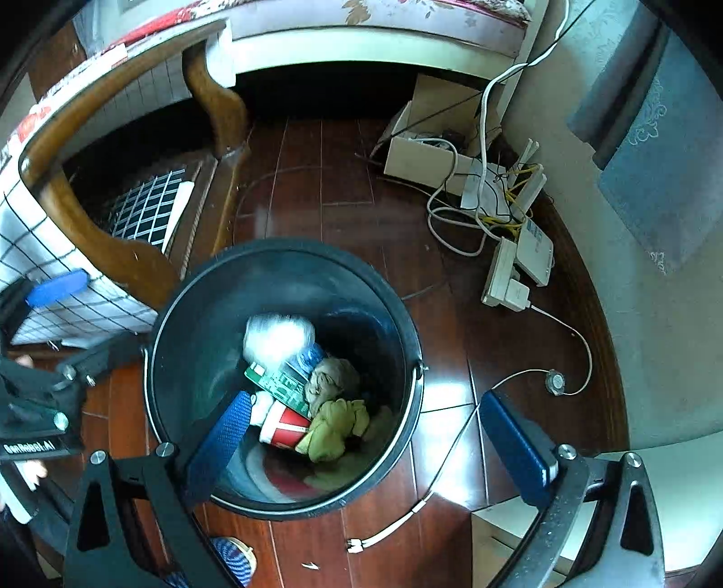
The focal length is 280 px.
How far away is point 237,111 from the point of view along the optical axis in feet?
1.45

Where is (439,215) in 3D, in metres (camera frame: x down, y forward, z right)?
(-0.215, 0.579, 0.169)

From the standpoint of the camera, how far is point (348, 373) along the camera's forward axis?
1.236ft

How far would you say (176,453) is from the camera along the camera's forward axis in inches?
2.40

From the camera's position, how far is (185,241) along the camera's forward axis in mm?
420

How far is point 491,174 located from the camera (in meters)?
0.56

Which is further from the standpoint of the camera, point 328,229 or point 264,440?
point 328,229

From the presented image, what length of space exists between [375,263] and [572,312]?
451mm

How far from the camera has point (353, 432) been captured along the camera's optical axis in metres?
0.32

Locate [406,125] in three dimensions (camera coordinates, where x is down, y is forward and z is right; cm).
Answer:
(-51.8, 64.0, 11.6)

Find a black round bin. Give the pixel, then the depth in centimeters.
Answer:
(180,308), 22.1 centimeters

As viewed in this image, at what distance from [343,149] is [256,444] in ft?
2.37

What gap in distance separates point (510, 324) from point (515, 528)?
36.4 cm

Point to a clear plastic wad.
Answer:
(275, 337)

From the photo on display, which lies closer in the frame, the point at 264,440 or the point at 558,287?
the point at 264,440

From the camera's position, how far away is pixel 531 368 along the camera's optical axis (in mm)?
449

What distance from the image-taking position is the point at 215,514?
0.32 metres

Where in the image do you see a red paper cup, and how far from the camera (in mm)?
(284, 428), 334 mm

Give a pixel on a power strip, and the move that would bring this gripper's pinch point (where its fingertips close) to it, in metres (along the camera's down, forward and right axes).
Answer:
(505, 276), offset (-0.102, 0.334, 0.260)

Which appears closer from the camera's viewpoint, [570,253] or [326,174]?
[570,253]

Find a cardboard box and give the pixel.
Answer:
(424, 149)

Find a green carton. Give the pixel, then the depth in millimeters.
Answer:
(280,385), 363 millimeters

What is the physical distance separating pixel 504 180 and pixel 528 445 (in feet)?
2.39
